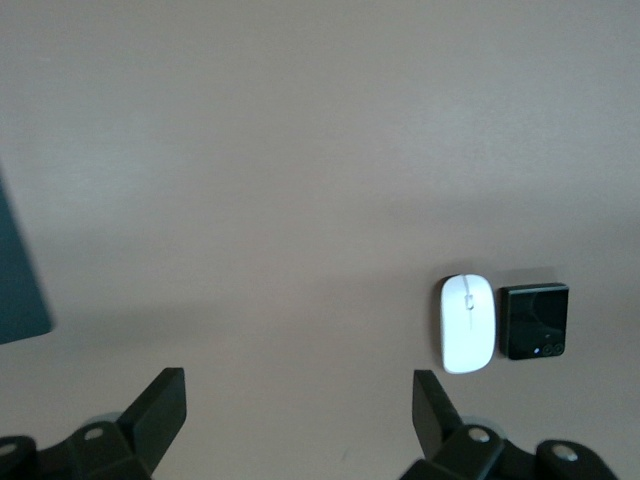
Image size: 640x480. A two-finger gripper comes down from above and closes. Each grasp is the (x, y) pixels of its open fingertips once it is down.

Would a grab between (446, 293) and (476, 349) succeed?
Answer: No

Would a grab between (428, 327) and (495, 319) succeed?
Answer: Yes

